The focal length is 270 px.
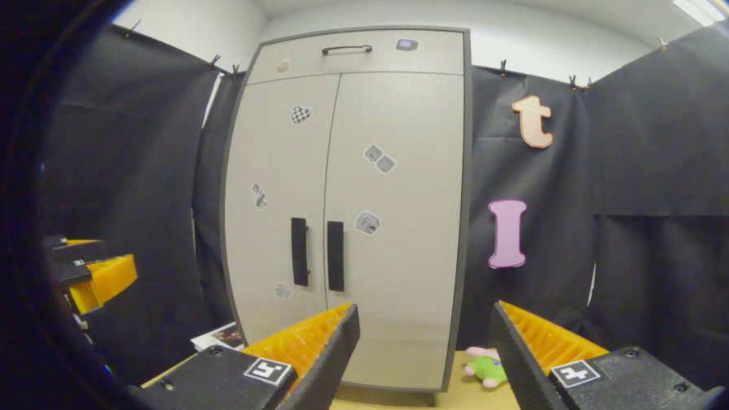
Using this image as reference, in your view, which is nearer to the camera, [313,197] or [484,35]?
[313,197]

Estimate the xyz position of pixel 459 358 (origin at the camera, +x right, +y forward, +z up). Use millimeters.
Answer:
(318, 776, -663)

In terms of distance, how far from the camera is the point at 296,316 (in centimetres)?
52.9

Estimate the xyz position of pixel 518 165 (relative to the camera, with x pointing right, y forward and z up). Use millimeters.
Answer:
(654, 967, 201)

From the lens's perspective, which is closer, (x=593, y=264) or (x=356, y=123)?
(x=356, y=123)

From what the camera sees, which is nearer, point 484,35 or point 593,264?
point 593,264

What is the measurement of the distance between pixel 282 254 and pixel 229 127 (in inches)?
14.22

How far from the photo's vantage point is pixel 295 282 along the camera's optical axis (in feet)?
1.595

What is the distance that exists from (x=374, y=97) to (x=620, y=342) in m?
1.400

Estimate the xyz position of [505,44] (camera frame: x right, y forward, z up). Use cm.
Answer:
(72.2, 104.6, 105.5)

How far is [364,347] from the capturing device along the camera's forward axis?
495mm

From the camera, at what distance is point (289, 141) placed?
0.525 metres

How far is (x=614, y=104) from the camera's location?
2.321ft

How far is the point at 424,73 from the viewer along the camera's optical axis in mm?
478

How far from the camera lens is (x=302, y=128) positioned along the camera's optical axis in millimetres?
522

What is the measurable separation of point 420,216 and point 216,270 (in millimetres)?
1127

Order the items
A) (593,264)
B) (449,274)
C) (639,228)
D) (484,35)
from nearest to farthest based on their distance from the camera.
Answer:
(449,274) < (639,228) < (593,264) < (484,35)

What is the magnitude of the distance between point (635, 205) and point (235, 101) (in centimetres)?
193.1

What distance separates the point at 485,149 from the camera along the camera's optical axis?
3.273 ft

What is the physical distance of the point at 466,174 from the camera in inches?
17.45

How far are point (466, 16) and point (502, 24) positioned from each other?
236mm

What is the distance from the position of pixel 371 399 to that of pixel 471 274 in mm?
690

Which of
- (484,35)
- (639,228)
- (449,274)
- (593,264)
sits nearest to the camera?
(449,274)
